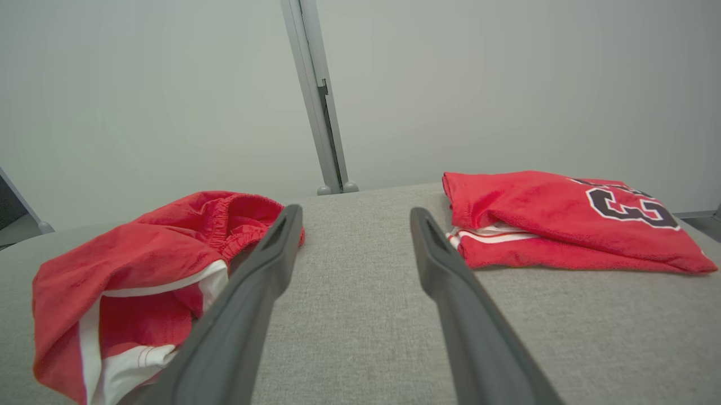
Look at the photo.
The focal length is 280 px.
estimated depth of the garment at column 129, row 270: 7 in
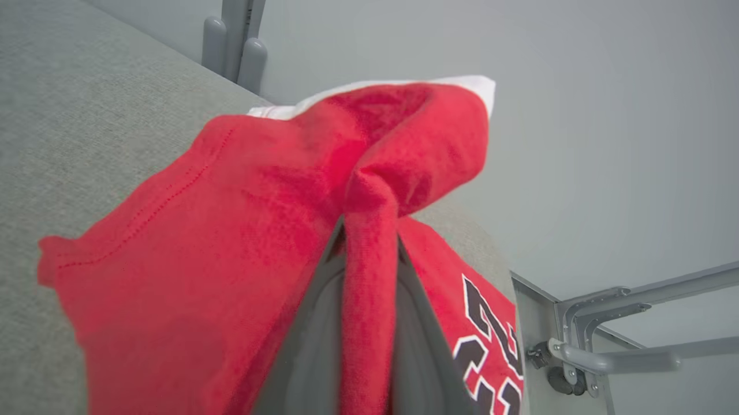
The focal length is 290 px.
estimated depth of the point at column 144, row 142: 7 in
